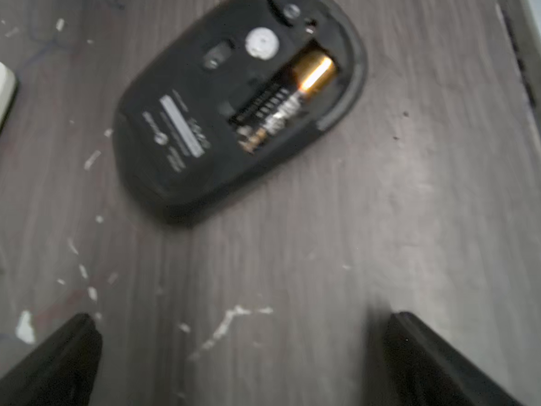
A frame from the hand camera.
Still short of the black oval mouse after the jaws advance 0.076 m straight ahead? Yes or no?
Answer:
no
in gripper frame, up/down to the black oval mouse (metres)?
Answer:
up by 0.061
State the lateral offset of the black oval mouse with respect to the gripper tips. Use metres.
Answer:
right by 0.006
